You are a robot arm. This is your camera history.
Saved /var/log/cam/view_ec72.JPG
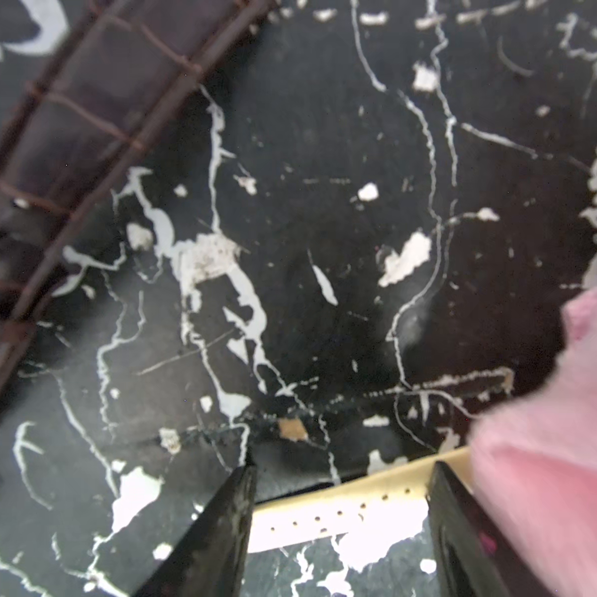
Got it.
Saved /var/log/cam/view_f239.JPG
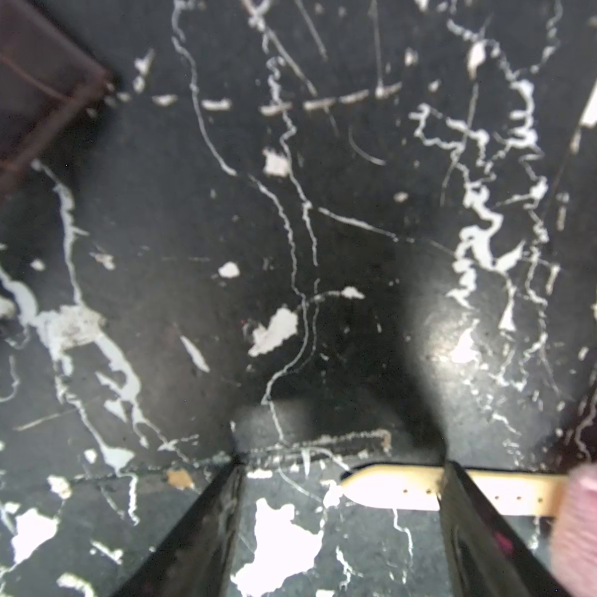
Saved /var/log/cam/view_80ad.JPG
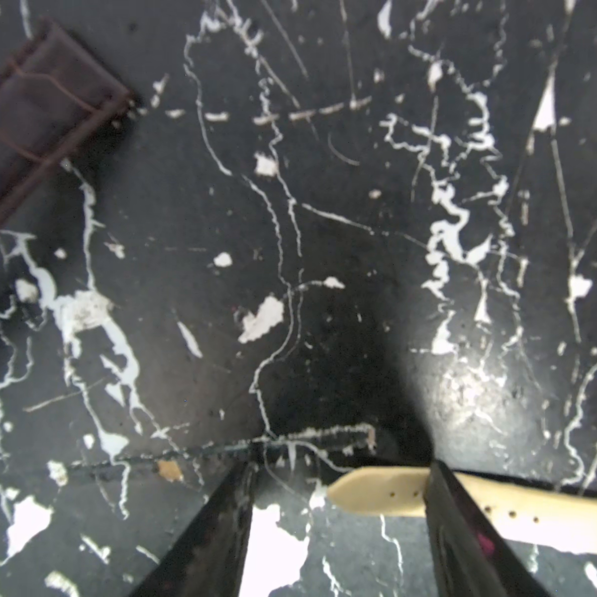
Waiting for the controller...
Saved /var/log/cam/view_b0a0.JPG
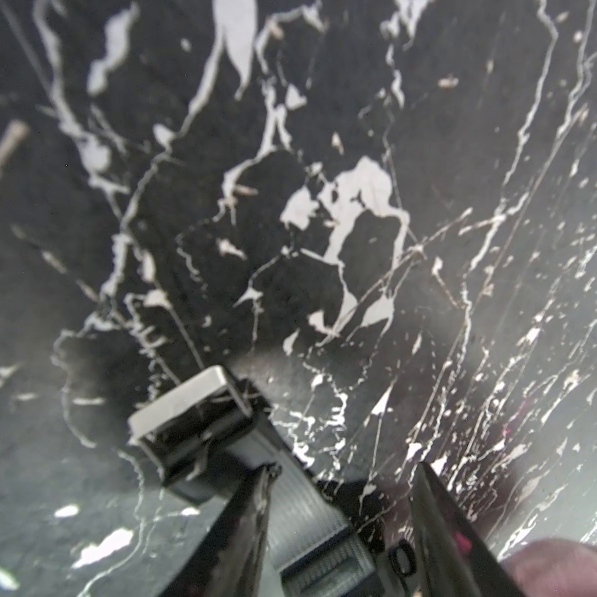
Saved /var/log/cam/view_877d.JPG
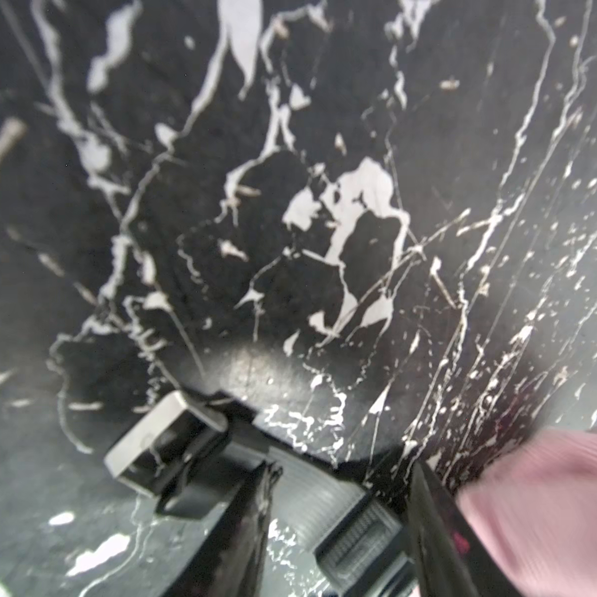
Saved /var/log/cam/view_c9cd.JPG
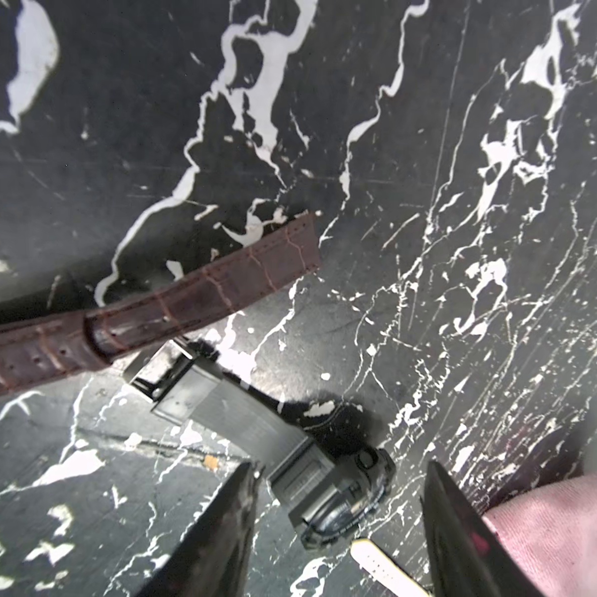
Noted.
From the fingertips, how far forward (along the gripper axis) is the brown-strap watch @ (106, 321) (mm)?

25 mm

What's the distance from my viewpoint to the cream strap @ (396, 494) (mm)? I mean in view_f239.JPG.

104 mm

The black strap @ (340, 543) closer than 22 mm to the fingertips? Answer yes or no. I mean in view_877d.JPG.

no

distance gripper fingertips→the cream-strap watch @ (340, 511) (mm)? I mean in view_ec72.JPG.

8 mm

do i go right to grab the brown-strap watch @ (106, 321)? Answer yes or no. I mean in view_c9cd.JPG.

no

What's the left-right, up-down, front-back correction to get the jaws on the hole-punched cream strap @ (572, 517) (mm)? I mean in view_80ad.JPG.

right: 63 mm, down: 6 mm and back: 6 mm

